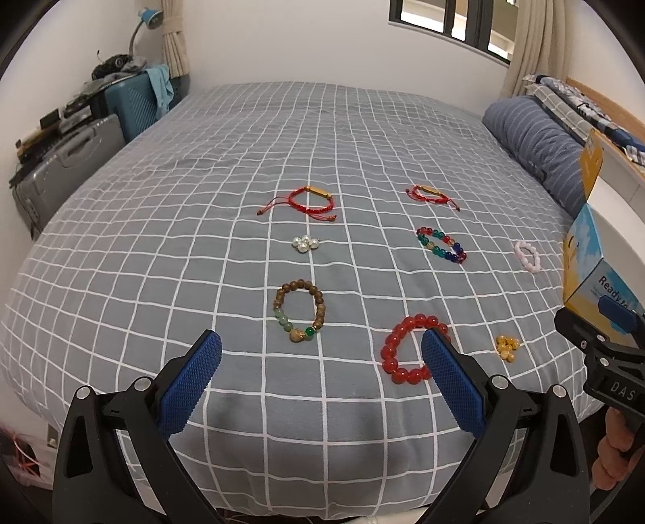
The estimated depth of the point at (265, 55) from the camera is 33 inches.
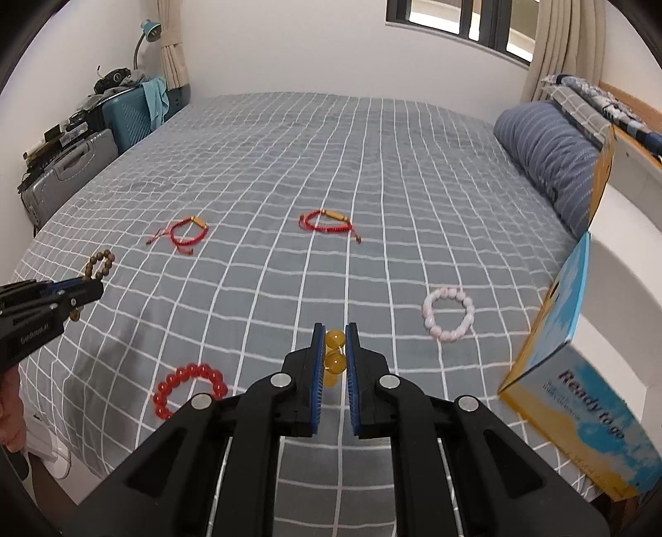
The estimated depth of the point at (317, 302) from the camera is 11 inches.
